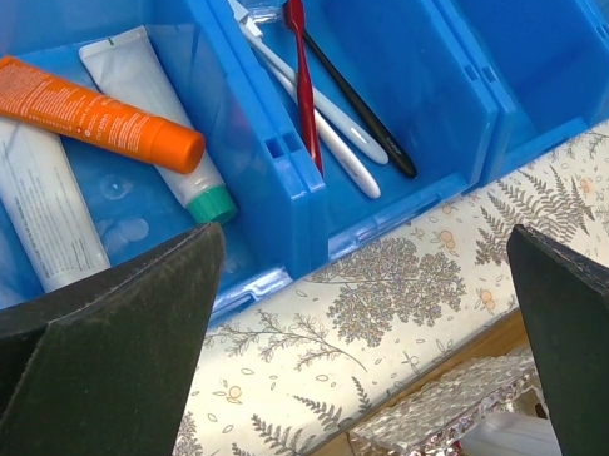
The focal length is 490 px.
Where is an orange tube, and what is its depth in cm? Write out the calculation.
Position in the image: (93, 117)
Endpoints: (83, 140), (98, 92)
Size in pixels = √((98 − 83)² + (140 − 92)²) = 50 px
Actual size ≈ 3.2 cm
Depth = focal length × actual size / size in pixels = 490 × 3.2 / 50 = 31.4 cm
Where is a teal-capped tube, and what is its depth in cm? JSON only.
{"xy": [150, 80], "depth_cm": 34.2}
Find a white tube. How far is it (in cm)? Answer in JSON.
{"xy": [35, 204], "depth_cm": 28.6}
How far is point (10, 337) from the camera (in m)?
0.064
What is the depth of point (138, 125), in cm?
29.5
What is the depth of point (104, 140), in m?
0.296
